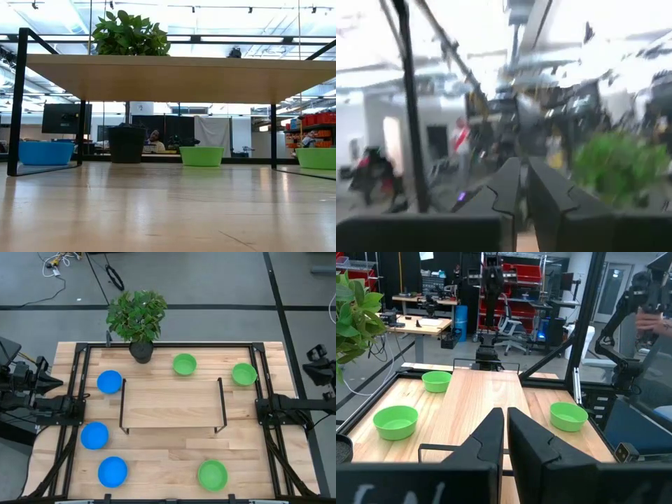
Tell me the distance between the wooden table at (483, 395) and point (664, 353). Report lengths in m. Measured in 3D, the distance from the wooden table at (483, 395) to point (664, 353) is 1.47 metres.
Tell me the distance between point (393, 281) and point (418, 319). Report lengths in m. Measured in 3D, the distance from point (393, 281) to point (418, 319) is 1.78 metres.
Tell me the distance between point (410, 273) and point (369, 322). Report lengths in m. Measured in 3D, the distance from point (410, 273) to point (369, 322) is 3.71 metres.
